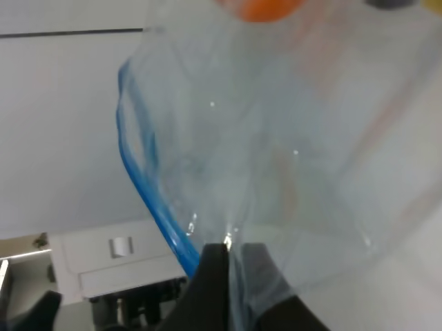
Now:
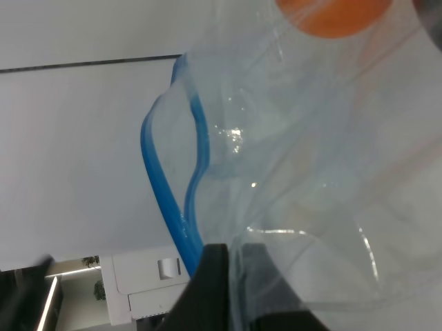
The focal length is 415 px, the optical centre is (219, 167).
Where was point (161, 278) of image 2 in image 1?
[113, 256]
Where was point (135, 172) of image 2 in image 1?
[80, 147]
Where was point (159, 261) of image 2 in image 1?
[110, 239]
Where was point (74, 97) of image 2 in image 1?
[14, 70]
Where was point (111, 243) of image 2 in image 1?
[56, 220]
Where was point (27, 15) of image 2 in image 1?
out of view
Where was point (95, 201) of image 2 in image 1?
[39, 177]
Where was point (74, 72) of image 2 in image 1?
[14, 44]
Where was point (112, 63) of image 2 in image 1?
[54, 35]
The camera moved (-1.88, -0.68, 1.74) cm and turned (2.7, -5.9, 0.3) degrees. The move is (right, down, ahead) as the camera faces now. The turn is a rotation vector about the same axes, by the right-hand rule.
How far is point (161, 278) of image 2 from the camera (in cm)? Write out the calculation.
Same point in image 1: (113, 256)
Lens distortion: small
Corrected for the turn = (113, 256) rotated by (-2.7, 5.9, -0.3) degrees = (157, 275)
Shift in x = 157 - 161 = -4 px, too small to triangulate
Estimated depth ≈ 198.6 cm
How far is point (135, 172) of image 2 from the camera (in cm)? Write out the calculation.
Same point in image 1: (80, 147)
Lens distortion: small
Corrected for the turn = (80, 147) rotated by (-2.7, 5.9, -0.3) degrees = (126, 167)
Shift in x = 126 - 135 = -9 px, too small to triangulate
Estimated depth ≈ 75.9 cm
